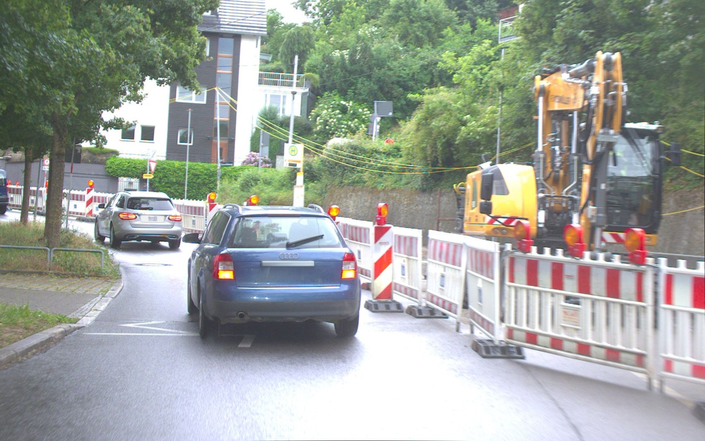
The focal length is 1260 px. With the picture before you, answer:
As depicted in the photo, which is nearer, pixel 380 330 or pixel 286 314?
pixel 286 314

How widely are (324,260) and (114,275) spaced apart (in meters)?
9.56

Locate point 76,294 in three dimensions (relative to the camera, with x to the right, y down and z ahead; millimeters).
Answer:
(-3944, 1114, 18103)

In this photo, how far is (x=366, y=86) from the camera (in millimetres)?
75197

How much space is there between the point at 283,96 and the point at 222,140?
5280mm

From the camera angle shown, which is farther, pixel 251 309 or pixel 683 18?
pixel 683 18

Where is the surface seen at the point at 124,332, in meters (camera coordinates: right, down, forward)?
(-2.51, 1.29, 13.99)

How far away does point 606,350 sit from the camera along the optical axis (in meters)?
11.1

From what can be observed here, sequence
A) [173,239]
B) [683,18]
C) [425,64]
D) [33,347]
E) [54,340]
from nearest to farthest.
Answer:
[33,347] → [54,340] → [683,18] → [173,239] → [425,64]

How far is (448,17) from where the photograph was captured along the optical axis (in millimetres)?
79670

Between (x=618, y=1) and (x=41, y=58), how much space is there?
20.7 metres

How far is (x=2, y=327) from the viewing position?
13355mm

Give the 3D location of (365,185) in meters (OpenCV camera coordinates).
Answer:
(0.56, -1.15, 47.26)

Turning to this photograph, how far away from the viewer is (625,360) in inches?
427

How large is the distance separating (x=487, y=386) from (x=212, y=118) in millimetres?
63807

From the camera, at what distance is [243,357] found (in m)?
12.1

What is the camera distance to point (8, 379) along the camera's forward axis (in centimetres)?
1058

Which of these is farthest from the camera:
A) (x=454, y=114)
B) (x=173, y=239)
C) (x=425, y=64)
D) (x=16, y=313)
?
(x=425, y=64)

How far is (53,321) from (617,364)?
677cm

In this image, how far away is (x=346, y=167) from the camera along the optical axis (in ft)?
161

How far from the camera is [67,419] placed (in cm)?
877

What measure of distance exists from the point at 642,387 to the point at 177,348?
15.3 ft

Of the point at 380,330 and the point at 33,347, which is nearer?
the point at 33,347
